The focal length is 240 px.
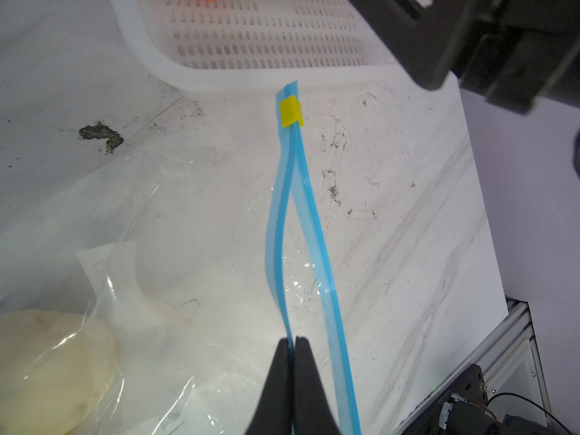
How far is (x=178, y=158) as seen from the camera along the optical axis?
0.25m

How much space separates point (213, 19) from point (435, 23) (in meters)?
0.27

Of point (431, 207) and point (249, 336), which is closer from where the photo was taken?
point (249, 336)

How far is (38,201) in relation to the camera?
20.2 cm

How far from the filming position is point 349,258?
0.33 meters

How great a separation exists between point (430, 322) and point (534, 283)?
0.31 metres

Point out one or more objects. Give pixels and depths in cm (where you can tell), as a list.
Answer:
- yellow slider (290, 111)
- dark stain (102, 135): 22.3 cm

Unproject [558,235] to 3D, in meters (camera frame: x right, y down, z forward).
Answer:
(0.511, 0.032, 0.454)

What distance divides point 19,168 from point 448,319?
1.860 feet

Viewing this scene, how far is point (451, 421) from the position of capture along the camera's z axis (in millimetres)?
370

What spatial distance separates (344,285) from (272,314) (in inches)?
4.10

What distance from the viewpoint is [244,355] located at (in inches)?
10.43

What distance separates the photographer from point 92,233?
0.709ft

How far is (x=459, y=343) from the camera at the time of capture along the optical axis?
422 mm

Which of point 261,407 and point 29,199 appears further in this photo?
point 29,199

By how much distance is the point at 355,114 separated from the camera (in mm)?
350

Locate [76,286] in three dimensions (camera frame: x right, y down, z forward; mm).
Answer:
(-179, 54, 209)

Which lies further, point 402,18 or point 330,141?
point 330,141
